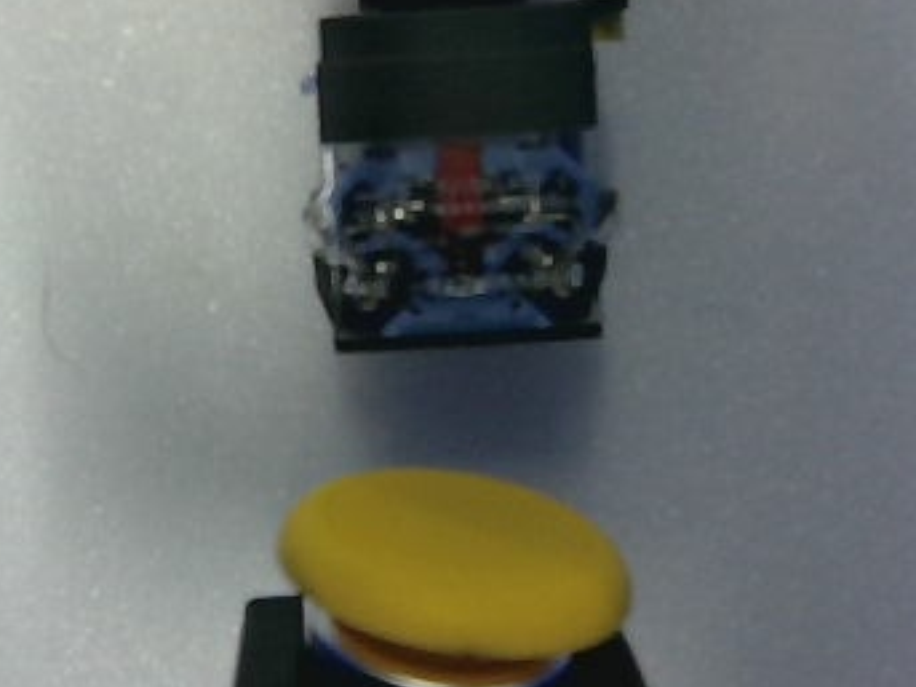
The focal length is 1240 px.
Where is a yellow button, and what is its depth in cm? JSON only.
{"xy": [439, 562], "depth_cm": 13.0}
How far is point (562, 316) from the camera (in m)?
0.147
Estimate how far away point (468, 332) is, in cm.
14.7
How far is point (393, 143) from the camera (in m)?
0.144
